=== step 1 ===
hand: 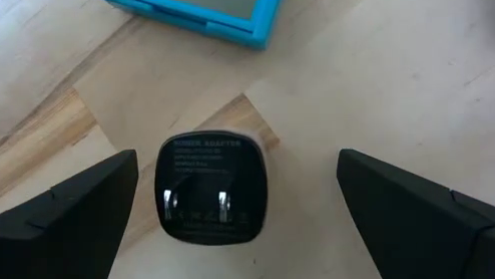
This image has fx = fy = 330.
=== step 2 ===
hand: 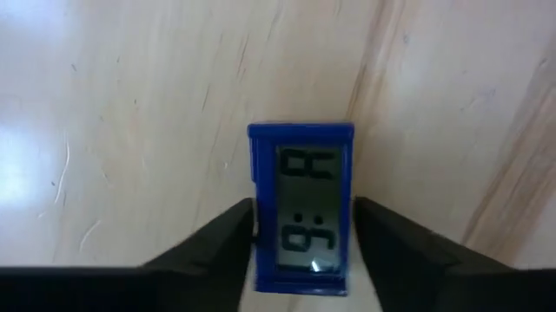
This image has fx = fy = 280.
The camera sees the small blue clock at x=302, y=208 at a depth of 93mm.
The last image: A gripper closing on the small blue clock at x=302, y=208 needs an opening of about 31mm.
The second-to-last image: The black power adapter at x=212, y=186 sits 82mm from the camera.
